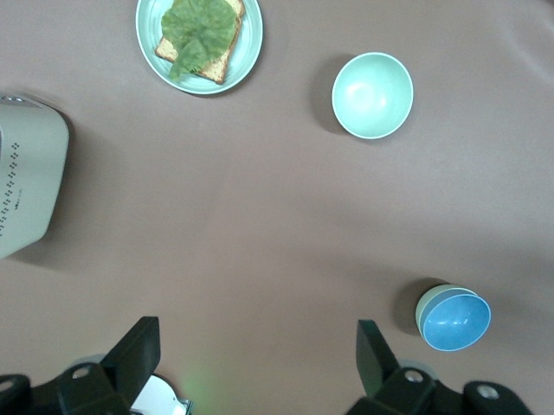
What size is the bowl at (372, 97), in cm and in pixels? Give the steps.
Real size ≈ 13.7 cm
Edge pixels: (342, 126), (403, 65)
Apparent size = sqrt((403 - 342)^2 + (126 - 65)^2) = 86 px
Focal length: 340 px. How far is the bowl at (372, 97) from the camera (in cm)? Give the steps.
Depth = focal length * real size / apparent size = 340 * 13.7 / 86 = 54.2 cm
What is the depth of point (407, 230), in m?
0.661
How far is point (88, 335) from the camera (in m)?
0.669
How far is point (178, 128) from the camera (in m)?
0.587
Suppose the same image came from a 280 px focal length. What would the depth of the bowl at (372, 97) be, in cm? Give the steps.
Depth = focal length * real size / apparent size = 280 * 13.7 / 86 = 44.6 cm
